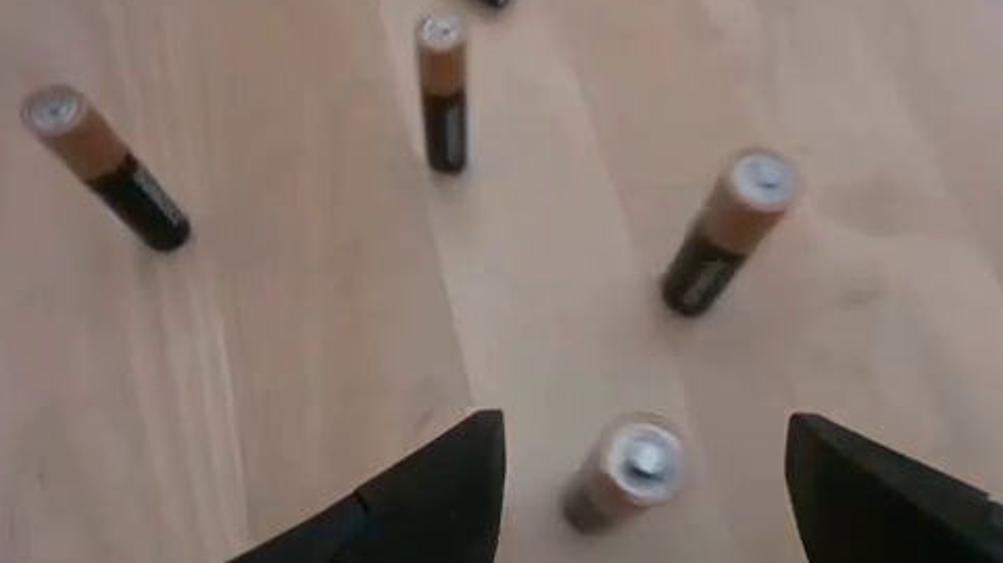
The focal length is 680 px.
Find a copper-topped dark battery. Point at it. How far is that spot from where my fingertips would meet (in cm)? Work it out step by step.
Where the fingertips would meet: pixel (652, 433), depth ≈ 10.9 cm
Copper-topped dark battery: pixel (63, 117), depth ≈ 11.2 cm
Ahead = object depth - fingertip depth = 11.2 - 10.9 = 0.3 cm
Right of the fingertips ≈ -9.8 cm
Down from the fingertips ≈ -5.2 cm
Total distance = √(ahead² + right² + down²) = √(0.3² + (-9.8)² + (-5.2)²) = 11.1 cm
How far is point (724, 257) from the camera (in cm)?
13.7
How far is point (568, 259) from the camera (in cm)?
16.2
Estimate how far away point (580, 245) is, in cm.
16.4
